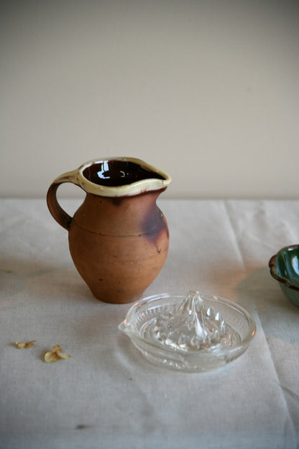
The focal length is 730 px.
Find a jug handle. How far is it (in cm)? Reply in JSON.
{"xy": [54, 201], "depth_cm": 80.3}
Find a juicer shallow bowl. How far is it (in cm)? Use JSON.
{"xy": [189, 330], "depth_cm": 72.9}
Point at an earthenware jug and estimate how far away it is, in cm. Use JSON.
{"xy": [116, 225], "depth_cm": 75.0}
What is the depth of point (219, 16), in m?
1.013
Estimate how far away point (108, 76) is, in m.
1.043
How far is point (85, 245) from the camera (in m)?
0.759
